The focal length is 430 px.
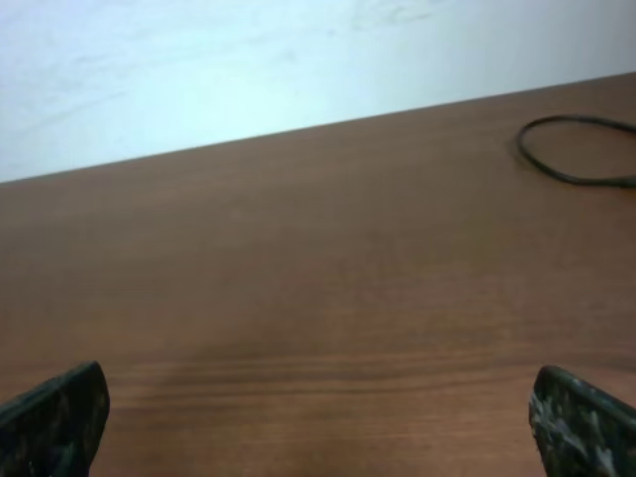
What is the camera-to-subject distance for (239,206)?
0.47 meters

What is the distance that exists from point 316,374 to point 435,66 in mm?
435

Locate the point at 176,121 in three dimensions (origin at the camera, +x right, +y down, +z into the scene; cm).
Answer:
(-19.8, -16.5, 60.4)

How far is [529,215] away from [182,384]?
298mm

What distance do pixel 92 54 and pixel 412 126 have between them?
1.392 feet

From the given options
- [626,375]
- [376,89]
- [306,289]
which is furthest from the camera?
[376,89]

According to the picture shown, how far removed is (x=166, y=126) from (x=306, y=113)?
0.20 metres

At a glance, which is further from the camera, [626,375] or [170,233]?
[170,233]

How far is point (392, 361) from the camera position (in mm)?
270

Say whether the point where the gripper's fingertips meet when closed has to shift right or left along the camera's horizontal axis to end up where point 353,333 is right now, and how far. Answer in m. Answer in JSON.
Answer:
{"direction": "right", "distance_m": 0.024}

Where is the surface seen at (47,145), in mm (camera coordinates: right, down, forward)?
(-403, -139, 637)

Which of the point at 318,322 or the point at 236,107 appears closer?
the point at 318,322

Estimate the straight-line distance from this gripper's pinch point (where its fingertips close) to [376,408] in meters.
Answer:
0.17

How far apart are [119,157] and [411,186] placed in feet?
1.48

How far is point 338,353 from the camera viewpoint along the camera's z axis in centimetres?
28.3

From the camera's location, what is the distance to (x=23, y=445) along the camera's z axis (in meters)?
0.07

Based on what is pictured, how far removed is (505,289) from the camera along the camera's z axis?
297 millimetres

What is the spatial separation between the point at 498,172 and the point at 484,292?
165 millimetres

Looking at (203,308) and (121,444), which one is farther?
(203,308)

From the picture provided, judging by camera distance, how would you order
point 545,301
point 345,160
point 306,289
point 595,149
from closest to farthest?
point 545,301 → point 306,289 → point 595,149 → point 345,160

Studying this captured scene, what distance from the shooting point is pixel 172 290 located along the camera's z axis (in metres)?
0.37

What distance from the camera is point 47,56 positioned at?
21.98 inches

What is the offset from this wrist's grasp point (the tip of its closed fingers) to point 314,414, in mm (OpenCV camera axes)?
(-2, 68, 156)

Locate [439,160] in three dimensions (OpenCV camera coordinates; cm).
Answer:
(12.9, -8.3, 45.7)

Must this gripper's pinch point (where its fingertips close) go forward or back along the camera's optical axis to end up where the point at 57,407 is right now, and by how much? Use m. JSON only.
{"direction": "back", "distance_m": 0.017}

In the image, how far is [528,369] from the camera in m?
0.25

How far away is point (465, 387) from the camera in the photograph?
0.804ft
